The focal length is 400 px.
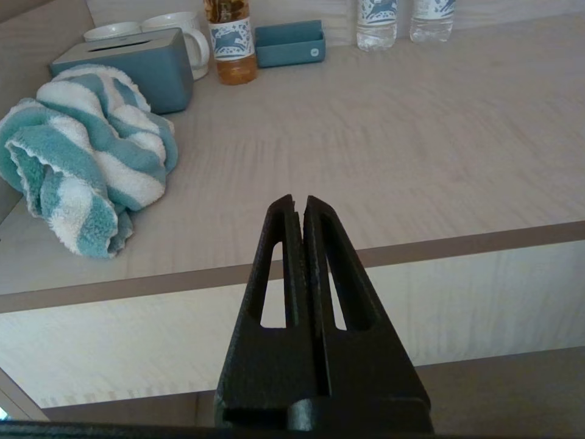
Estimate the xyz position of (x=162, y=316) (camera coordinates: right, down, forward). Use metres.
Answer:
(-0.104, 0.077, 0.306)

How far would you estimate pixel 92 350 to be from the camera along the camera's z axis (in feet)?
1.068

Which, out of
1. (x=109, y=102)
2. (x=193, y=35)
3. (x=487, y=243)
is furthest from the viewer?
(x=193, y=35)

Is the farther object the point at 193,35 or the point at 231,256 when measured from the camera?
the point at 193,35

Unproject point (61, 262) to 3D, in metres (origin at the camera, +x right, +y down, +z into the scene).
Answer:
(-0.193, 0.036, 0.315)

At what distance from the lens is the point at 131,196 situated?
342mm

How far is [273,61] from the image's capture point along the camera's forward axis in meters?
0.655

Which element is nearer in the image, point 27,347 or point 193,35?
point 27,347

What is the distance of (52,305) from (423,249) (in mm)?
287

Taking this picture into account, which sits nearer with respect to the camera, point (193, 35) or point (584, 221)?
point (584, 221)

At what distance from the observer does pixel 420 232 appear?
1.007ft

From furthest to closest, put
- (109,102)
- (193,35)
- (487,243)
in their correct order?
1. (193,35)
2. (109,102)
3. (487,243)

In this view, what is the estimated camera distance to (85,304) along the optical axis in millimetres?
293

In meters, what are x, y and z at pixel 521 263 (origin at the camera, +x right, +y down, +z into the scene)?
(0.171, 0.033, 0.308)

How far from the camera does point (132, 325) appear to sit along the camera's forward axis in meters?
0.310

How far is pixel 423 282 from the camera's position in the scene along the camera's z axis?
0.313 m

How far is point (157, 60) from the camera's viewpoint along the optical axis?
49.8cm

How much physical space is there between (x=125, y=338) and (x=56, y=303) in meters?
0.061

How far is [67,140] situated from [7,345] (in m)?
0.182

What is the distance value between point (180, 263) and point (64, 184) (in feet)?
0.396

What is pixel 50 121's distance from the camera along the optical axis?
1.068 ft

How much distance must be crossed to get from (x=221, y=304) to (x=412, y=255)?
0.488 ft
